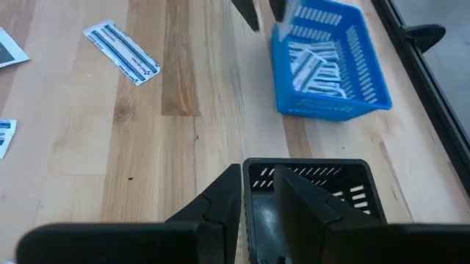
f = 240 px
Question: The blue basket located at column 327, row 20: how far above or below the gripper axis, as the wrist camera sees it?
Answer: 83 mm up.

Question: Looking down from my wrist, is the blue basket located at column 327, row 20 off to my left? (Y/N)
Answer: N.

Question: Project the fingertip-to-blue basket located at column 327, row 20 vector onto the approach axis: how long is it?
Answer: That'd be 249 mm.

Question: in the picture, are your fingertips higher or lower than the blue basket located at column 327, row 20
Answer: In the picture, the fingertips appear lower than the blue basket located at column 327, row 20.

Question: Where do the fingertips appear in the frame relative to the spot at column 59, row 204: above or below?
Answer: The fingertips appear above the spot at column 59, row 204 in the frame.

